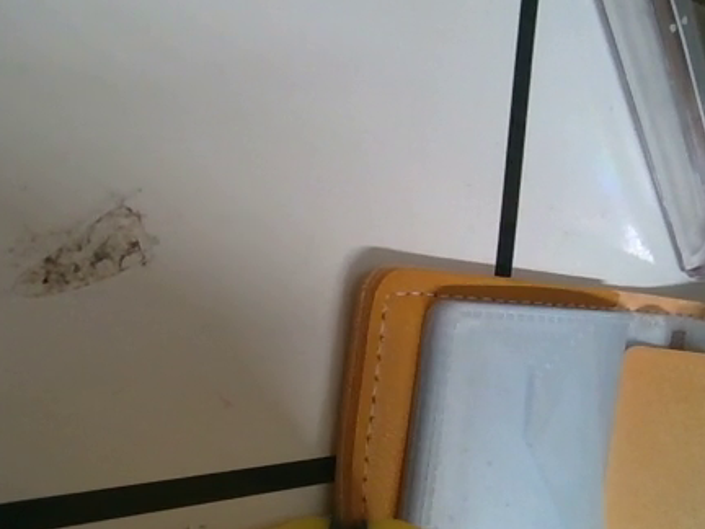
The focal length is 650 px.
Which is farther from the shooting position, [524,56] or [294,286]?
[524,56]

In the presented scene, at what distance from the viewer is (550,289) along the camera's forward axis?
108 mm

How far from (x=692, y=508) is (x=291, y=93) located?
115 millimetres

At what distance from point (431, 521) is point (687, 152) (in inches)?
3.66

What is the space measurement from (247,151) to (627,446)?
0.294ft

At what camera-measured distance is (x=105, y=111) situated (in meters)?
0.071

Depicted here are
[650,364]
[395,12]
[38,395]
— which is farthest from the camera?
[650,364]

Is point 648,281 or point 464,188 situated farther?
point 648,281

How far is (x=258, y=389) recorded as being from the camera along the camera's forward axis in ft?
0.277

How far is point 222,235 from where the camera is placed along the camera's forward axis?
3.15 inches

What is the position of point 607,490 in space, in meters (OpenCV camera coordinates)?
(0.048, 0.042, 0.118)

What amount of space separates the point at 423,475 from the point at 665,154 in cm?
8.3

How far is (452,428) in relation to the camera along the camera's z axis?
94 millimetres

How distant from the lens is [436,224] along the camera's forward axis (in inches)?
3.90

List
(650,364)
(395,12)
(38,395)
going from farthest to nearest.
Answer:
(650,364)
(395,12)
(38,395)

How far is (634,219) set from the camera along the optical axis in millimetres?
126

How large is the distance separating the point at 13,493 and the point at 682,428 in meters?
0.118

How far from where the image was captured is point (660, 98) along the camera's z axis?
0.127 meters

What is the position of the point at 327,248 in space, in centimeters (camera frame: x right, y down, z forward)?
(-0.3, -0.2, 8.9)

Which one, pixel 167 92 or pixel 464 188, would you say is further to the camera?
pixel 464 188

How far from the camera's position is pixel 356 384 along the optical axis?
0.090m

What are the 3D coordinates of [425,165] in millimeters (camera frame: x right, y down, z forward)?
(11, -14, 97)
